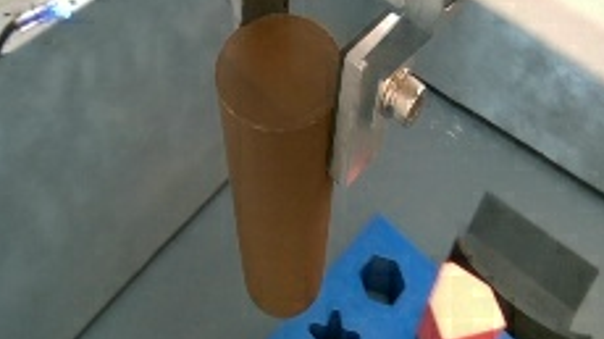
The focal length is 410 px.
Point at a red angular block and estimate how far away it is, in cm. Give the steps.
Pixel: (463, 319)
Opposite edges: (427, 311), (494, 335)
Size in pixels = √((494 − 427)² + (335 − 311)²) = 71 px
Physical size ≈ 5.2 cm
Depth = focal length × physical size / size in pixels = 410 × 5.2 / 71 = 30.0 cm
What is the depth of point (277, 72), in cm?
13.7
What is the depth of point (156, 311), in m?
0.435
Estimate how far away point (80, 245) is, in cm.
41.8
